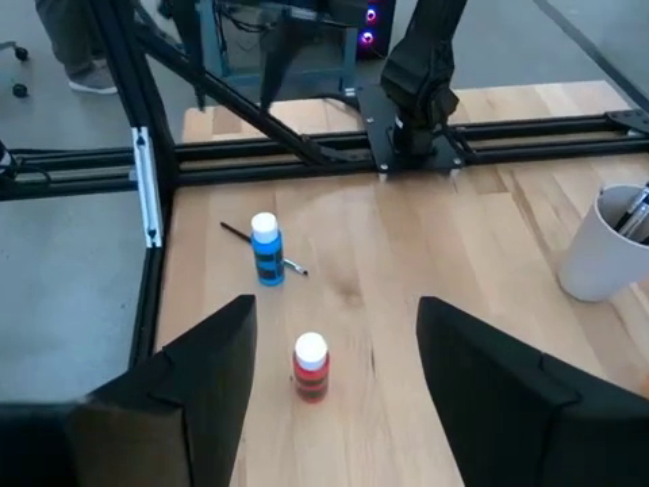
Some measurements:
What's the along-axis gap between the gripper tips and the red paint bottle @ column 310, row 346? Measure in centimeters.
22.0cm
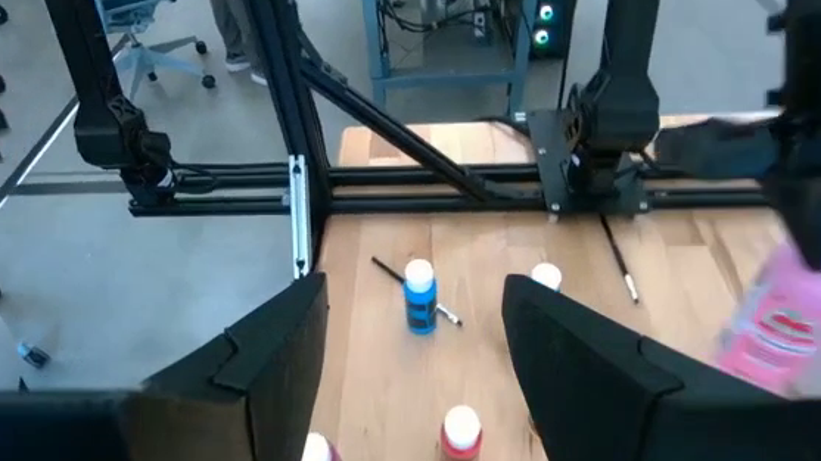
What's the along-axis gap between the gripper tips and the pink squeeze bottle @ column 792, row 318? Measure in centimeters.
16.3cm
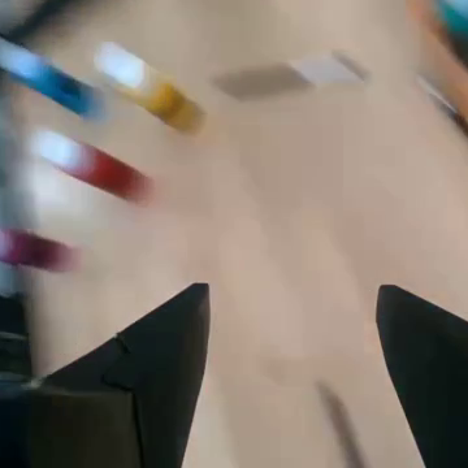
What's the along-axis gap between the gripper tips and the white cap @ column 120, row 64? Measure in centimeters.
27.7cm
